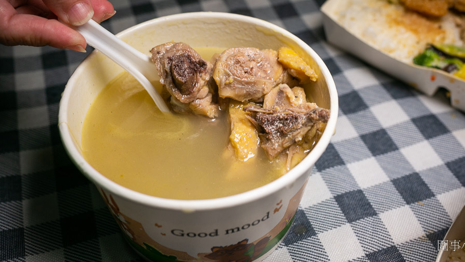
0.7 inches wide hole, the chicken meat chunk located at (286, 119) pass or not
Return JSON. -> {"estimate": false}
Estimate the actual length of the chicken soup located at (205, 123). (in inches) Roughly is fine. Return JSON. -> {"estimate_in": 5}
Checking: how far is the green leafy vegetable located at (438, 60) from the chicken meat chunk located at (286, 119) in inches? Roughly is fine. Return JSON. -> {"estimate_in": 7}
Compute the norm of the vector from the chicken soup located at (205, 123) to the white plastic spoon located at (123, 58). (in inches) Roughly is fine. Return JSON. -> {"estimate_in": 2}
